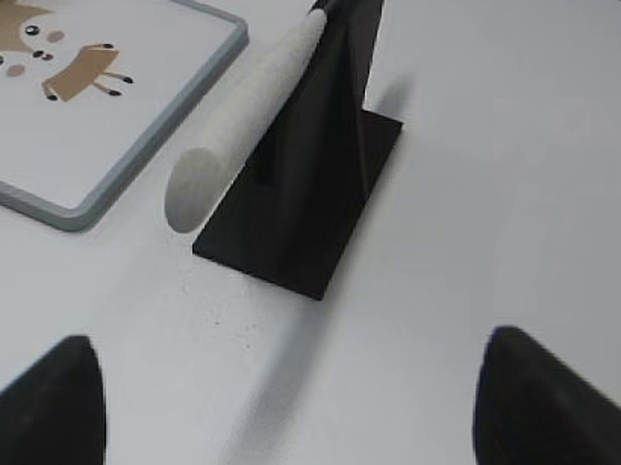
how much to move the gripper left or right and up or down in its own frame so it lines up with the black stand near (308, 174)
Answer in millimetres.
12 millimetres right, 60 millimetres down
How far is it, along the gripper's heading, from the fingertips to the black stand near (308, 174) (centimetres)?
around 27.4 centimetres
